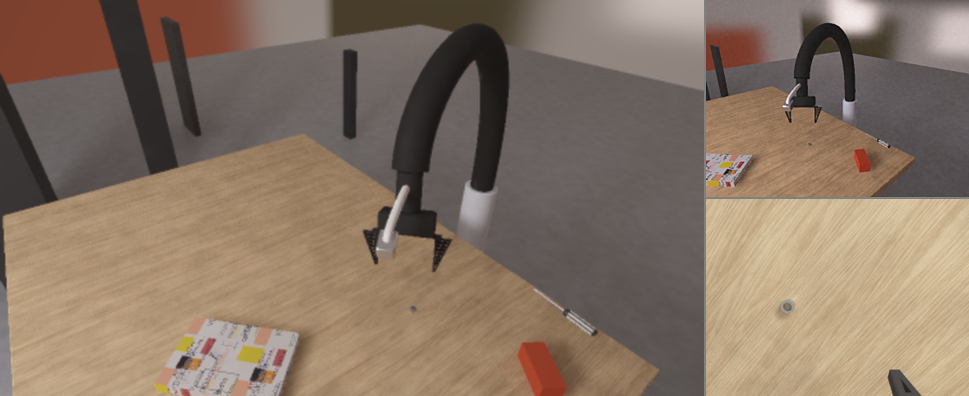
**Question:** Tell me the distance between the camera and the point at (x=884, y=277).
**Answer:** 20 centimetres.

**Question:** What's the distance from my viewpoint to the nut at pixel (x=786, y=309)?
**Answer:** 20 centimetres.

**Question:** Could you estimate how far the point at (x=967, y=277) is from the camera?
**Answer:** 20 centimetres.

